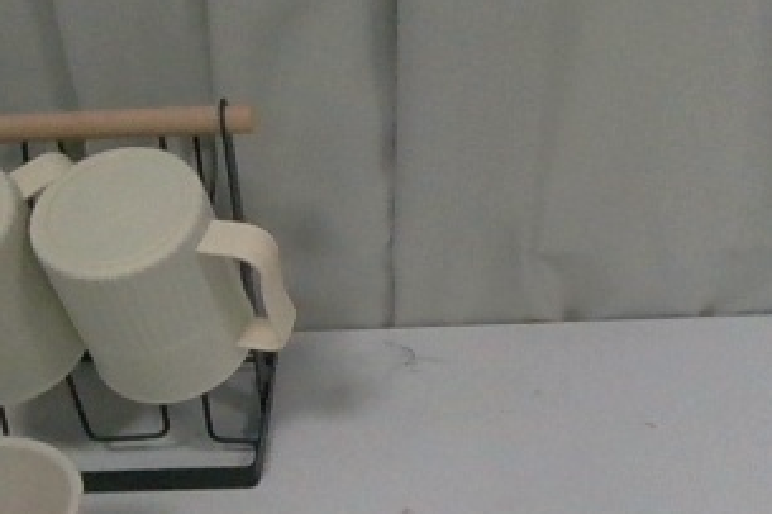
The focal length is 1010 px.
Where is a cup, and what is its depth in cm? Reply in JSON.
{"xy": [140, 259], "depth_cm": 40.7}
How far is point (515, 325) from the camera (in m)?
0.635
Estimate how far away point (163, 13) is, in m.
0.491
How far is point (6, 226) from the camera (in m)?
0.415
